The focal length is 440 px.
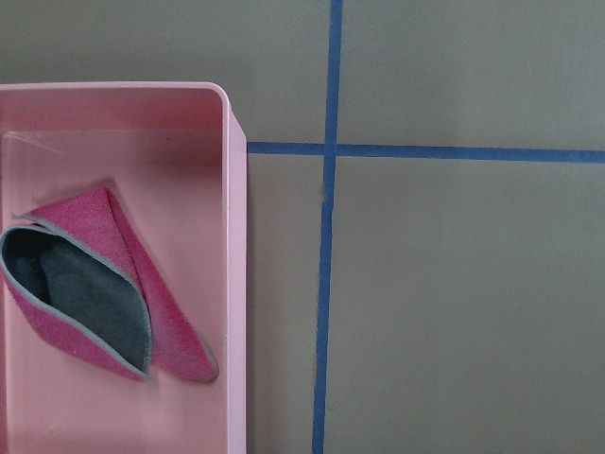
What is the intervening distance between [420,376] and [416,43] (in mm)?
286

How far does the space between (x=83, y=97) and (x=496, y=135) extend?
0.323 meters

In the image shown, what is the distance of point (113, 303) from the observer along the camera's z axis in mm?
367

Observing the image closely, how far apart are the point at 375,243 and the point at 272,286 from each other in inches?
3.84

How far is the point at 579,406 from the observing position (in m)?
0.371

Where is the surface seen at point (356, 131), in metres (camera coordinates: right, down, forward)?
(0.046, -0.081, 0.376)

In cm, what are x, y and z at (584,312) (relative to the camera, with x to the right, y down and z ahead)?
(23.7, 7.4, 36.8)

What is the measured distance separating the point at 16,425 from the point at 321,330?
0.969ft

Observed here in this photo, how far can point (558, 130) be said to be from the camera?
1.196ft

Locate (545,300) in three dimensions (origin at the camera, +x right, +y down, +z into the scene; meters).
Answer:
(0.205, 0.063, 0.370)

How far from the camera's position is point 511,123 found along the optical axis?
36.7 cm

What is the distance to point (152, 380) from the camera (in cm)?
39.3

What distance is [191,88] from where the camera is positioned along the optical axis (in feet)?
0.922

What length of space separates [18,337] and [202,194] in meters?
0.215

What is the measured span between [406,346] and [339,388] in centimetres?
6.9

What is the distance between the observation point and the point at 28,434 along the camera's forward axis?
400mm

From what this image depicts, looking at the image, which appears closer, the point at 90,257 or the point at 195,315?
the point at 90,257

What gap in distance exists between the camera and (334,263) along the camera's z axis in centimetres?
38.1

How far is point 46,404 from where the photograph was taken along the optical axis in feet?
1.307
